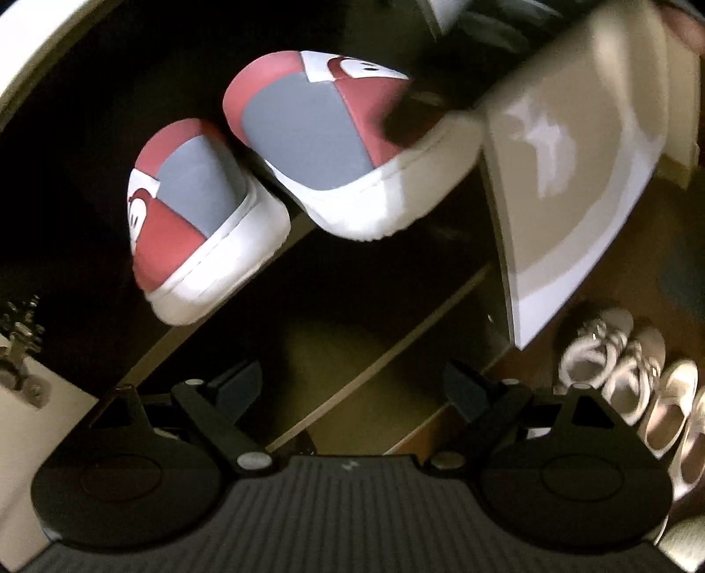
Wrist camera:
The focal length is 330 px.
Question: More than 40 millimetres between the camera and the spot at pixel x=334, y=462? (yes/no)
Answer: yes

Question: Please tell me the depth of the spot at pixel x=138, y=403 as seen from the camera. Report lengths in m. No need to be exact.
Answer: 0.08 metres

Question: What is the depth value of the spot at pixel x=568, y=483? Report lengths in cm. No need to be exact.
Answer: 5 centimetres

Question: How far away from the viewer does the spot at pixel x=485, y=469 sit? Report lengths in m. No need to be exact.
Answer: 0.06 metres

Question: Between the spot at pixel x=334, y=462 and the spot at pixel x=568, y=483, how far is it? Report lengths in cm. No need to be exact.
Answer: 5 centimetres

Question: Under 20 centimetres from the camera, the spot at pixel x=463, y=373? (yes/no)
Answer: yes

